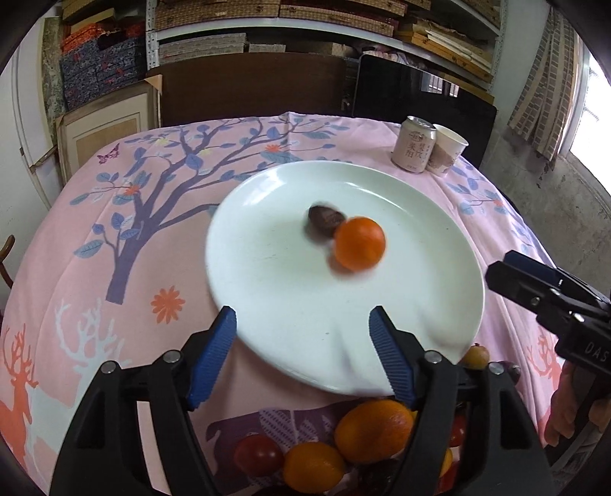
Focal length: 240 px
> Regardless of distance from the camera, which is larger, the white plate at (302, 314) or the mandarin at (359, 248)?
the white plate
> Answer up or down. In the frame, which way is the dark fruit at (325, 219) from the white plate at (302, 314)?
up
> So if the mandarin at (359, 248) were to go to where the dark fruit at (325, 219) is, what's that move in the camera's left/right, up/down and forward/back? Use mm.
24 millimetres to the left, then 26 millimetres up, then 26 millimetres forward
